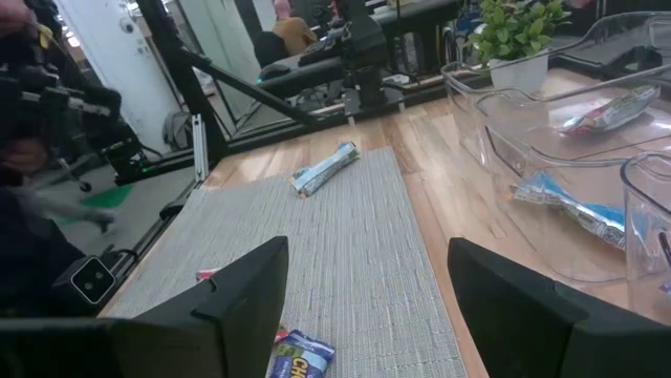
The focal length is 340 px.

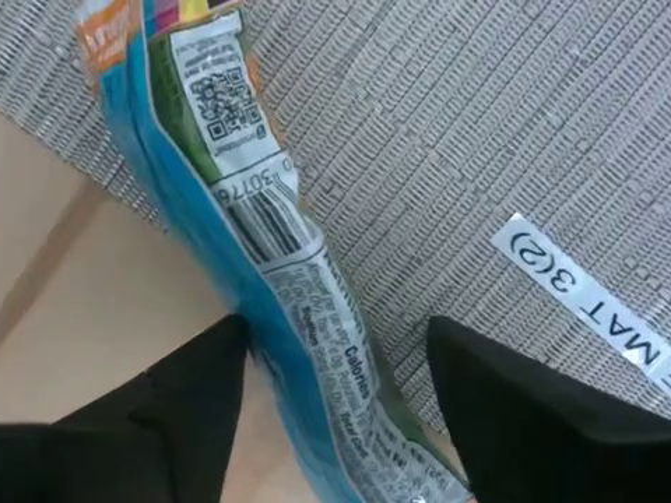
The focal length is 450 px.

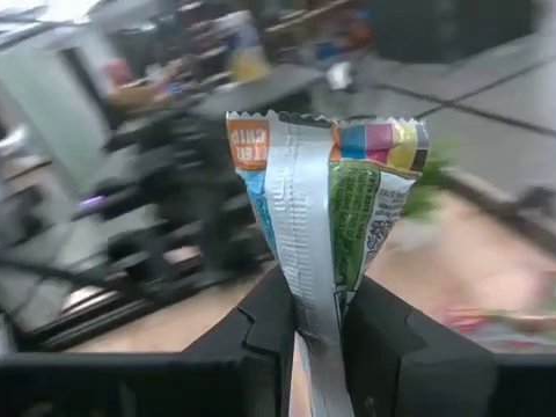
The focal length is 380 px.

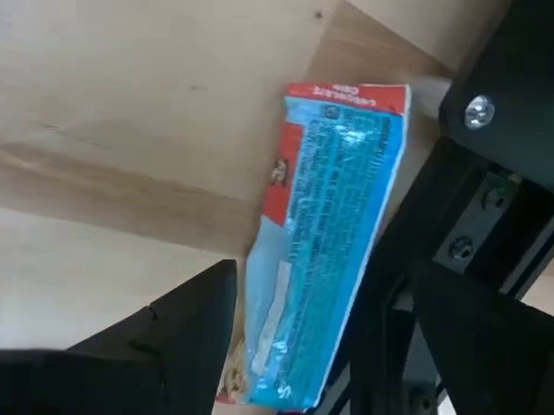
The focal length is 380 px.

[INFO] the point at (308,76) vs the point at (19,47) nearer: The point at (19,47)
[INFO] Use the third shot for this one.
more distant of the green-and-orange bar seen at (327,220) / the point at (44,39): The point at (44,39)
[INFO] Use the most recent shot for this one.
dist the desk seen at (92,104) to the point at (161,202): 3.5 cm
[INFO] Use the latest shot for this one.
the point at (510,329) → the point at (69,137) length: 11.4 cm
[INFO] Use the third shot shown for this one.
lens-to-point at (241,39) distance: 130.8 cm
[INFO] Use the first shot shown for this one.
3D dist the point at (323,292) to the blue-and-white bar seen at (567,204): 22.7 cm
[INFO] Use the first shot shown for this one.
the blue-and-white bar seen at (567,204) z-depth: 29.1 cm
